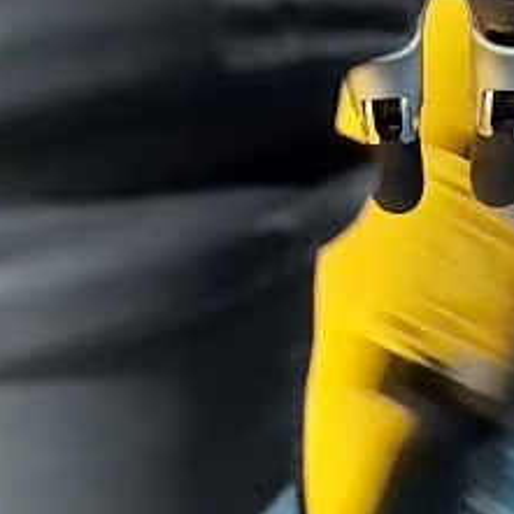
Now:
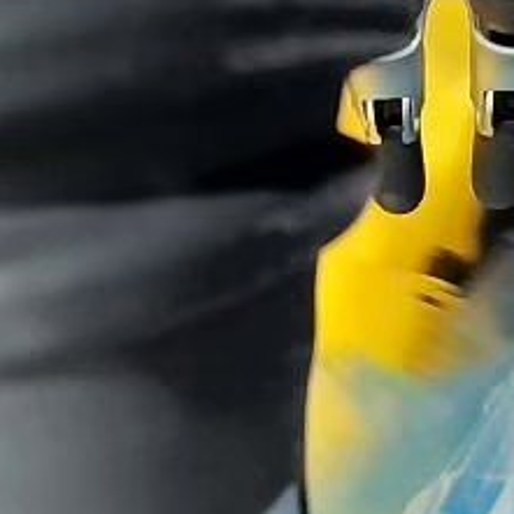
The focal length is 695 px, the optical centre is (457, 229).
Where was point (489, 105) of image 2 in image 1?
on the gripper
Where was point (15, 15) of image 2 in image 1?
on the gripper
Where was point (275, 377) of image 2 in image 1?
on the gripper
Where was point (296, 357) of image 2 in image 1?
on the gripper
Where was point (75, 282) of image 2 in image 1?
on the gripper
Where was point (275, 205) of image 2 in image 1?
on the gripper
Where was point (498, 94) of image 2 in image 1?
on the gripper
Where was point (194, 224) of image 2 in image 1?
on the gripper
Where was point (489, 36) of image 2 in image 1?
on the gripper
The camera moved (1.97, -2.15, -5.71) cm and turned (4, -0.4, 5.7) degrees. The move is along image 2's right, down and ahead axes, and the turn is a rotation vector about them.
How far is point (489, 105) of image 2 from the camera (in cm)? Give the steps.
In image 1: it moves with the camera, so can't triangulate
Estimated depth ≈ 15.0 cm
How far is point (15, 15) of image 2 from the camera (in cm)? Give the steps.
In image 1: it moves with the camera, so can't triangulate
Estimated depth ≈ 4.1 cm
